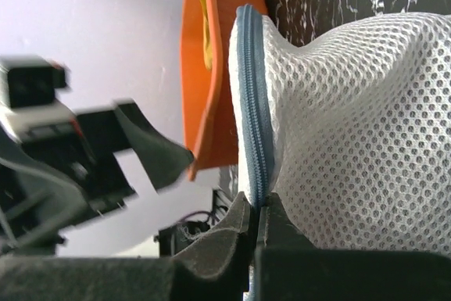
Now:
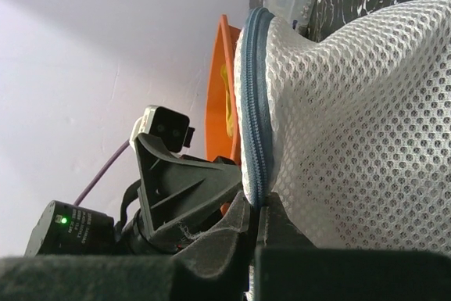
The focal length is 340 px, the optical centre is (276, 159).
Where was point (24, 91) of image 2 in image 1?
out of view
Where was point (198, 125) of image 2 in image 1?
[172, 53]
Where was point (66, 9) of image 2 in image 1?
out of view
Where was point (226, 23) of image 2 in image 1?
out of view
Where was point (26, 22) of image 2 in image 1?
out of view
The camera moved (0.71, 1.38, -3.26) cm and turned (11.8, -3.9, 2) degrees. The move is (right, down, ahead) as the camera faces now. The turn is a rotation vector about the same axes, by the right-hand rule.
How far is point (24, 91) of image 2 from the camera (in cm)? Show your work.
Match in image 1: out of view, so can't triangulate
Estimated depth ≈ 76.3 cm
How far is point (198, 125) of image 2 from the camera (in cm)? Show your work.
Match in image 1: (172, 53)
Lens distortion: small
Corrected for the turn = (172, 53) rotated by (-11.8, 3.9, -2) degrees = (198, 130)
Parallax in y = 130 − 125 = 5 px, too small to triangulate
Estimated depth ≈ 87.3 cm
